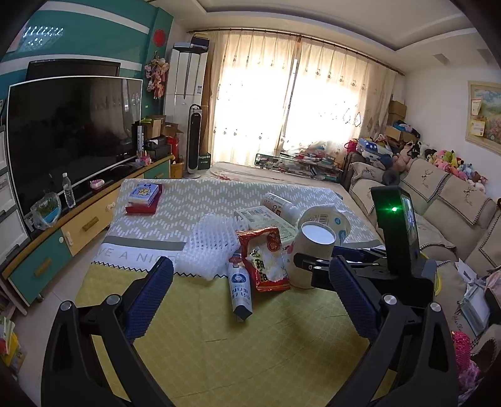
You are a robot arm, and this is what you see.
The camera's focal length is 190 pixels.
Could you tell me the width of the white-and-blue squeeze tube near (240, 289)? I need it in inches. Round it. About 1in.
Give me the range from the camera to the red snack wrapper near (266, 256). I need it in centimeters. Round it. About 27cm from the camera.
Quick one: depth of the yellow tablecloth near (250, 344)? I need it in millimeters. 176mm.
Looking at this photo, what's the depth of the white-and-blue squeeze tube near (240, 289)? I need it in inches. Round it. Close to 9in.
